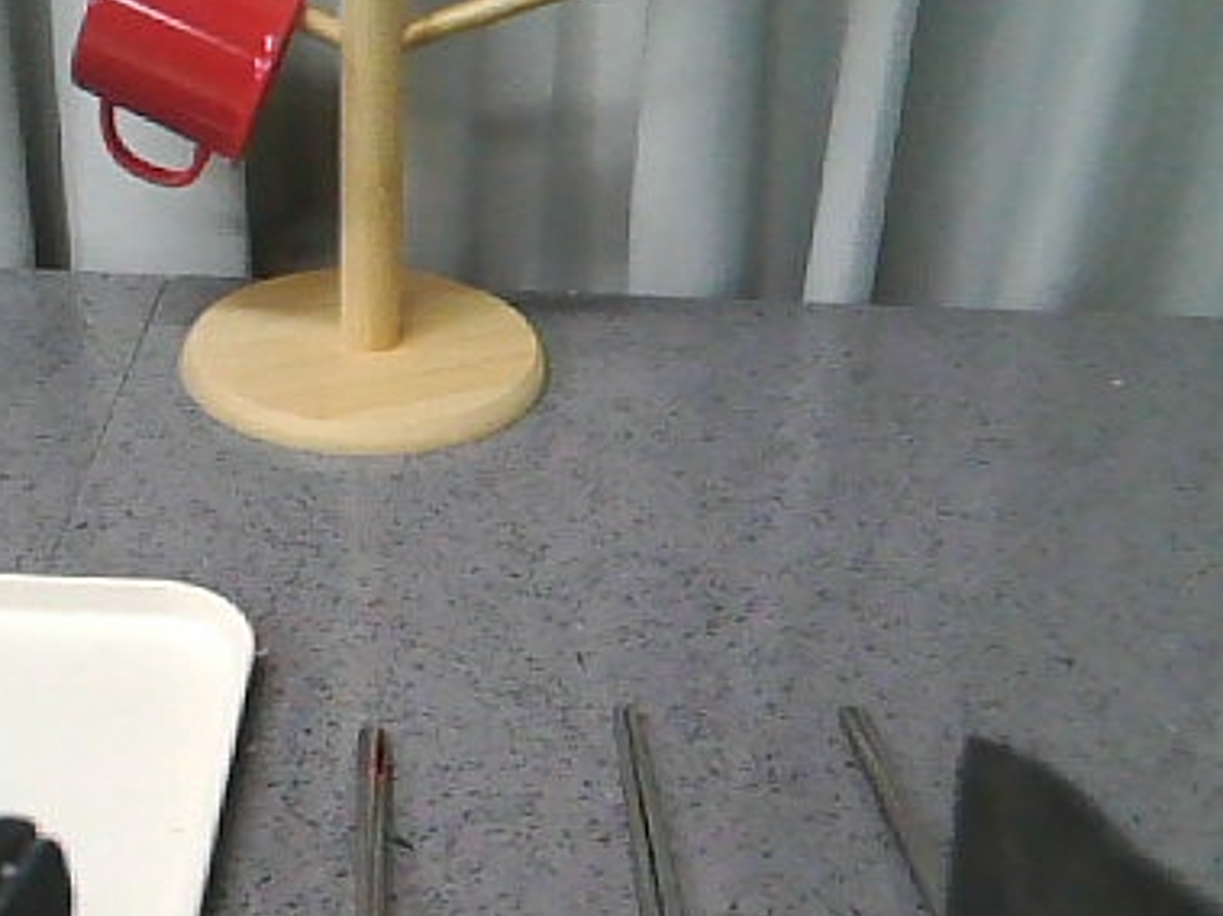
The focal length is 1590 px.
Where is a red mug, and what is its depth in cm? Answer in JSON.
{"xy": [188, 24], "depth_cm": 57.1}
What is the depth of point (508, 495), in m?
0.582
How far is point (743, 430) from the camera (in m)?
0.631
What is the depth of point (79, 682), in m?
0.475
